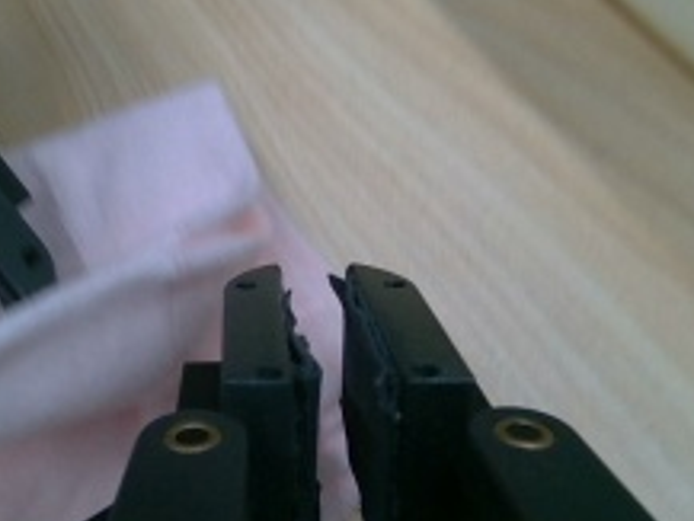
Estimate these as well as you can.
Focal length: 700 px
Checking: how far is the point at (84, 340) from my camera right now?
Answer: 9.5cm.
Taking depth into account, what's the distance between the point at (129, 413) and the point at (46, 94)?
Answer: 9.7cm.
At what distance from the camera does the point at (353, 244) appear?
Answer: 15.0cm.
Along the viewing direction, how far away is the point at (378, 161)?
Answer: 16.2cm.
Relative to the camera, is the point at (388, 193) nearer than the point at (129, 413)? Return a boolean.
Answer: False
How far does the point at (452, 190) lie from the point of view of this shot?
Answer: 15.9cm.
